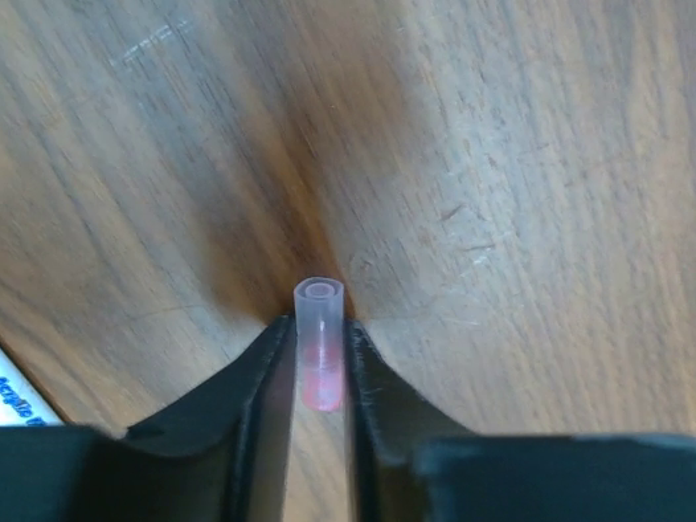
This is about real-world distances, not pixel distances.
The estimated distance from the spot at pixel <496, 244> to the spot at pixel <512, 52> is 5.1 cm.
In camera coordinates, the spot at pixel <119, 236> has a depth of 13.7 cm.
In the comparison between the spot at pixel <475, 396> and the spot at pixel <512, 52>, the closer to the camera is the spot at pixel <512, 52>.
